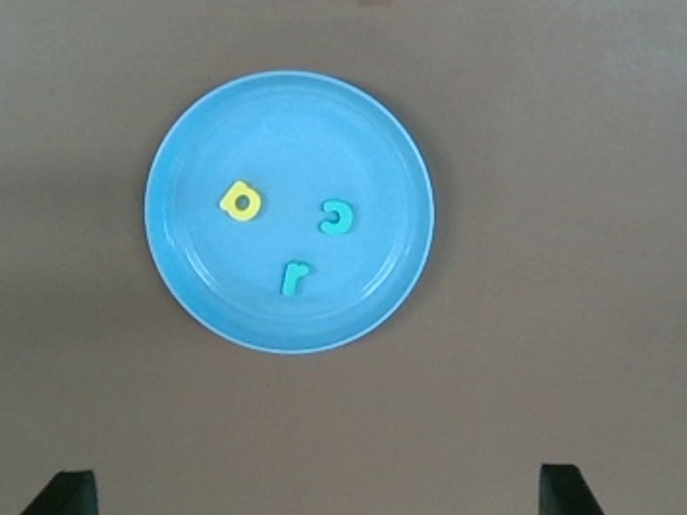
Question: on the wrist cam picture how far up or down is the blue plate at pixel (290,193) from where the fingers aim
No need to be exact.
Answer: Shift 4 cm up to line up.

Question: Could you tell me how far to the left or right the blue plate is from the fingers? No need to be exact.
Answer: Around 5 cm left.

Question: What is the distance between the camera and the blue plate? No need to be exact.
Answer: I'd say 53 cm.

